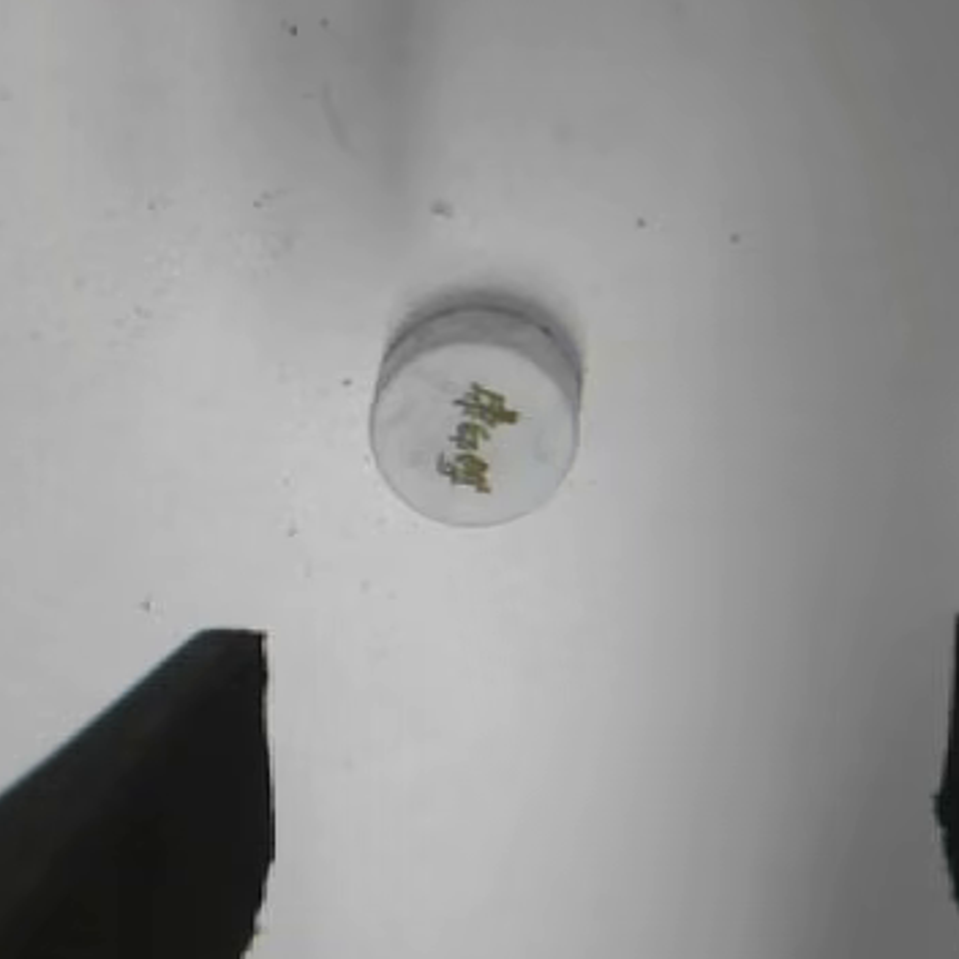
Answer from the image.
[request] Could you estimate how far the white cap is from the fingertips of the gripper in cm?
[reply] 7.0 cm
